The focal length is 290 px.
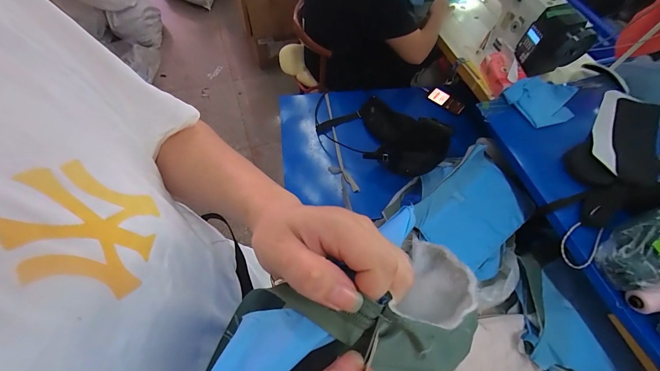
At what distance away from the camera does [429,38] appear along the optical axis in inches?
38.30

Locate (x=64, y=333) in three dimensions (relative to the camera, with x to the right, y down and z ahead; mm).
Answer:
(-152, 85, 167)

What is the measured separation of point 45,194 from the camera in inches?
6.47

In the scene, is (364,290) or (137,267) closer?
(364,290)

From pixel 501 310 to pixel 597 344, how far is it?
0.686ft

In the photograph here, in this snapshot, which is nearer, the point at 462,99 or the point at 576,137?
the point at 576,137

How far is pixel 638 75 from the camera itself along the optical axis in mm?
1067

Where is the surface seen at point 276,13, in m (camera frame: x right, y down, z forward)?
(-0.274, -0.880, 1.491)

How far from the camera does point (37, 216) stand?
158mm

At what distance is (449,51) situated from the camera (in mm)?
1056

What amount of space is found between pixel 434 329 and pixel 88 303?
206mm

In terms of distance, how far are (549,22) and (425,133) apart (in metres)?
0.496

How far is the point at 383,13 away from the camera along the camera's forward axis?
118.1cm

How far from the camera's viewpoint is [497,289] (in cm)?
79.3

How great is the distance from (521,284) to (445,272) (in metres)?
0.844

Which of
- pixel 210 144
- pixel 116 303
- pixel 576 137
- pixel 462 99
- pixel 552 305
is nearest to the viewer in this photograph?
pixel 116 303

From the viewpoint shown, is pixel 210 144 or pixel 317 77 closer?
pixel 210 144

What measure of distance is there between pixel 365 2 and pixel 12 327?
1.340 m

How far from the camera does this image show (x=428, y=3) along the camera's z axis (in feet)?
3.705

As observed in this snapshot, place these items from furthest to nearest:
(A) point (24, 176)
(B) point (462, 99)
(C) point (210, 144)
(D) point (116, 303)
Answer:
(B) point (462, 99)
(C) point (210, 144)
(D) point (116, 303)
(A) point (24, 176)

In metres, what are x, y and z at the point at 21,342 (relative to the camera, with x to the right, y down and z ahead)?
(-0.159, 0.081, 0.150)

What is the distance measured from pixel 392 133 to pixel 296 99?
0.413m

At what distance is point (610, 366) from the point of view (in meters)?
0.690
